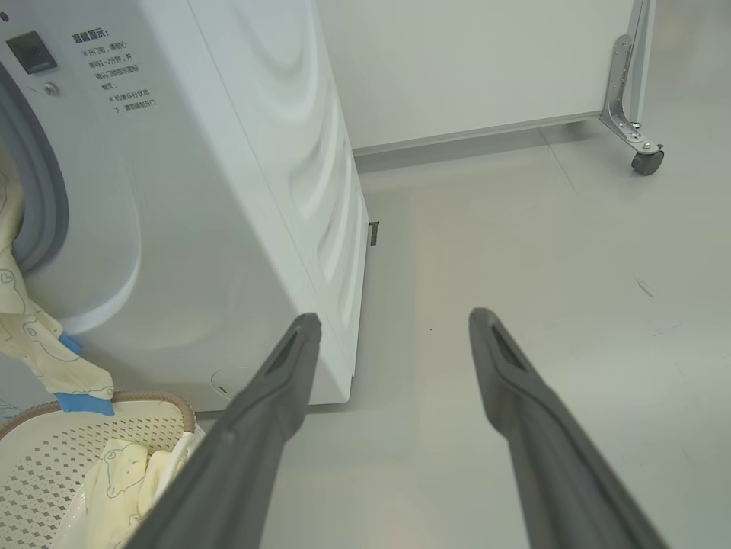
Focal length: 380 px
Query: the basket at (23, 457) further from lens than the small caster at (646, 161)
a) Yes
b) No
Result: b) No
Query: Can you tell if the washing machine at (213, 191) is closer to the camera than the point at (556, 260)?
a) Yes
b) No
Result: a) Yes
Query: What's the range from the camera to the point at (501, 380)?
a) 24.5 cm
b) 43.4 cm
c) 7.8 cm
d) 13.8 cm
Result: c) 7.8 cm
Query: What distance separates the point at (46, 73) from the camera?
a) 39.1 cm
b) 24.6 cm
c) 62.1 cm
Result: b) 24.6 cm
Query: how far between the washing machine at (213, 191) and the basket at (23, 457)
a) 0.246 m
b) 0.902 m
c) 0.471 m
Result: c) 0.471 m
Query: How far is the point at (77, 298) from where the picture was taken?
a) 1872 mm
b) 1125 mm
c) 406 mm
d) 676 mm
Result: c) 406 mm
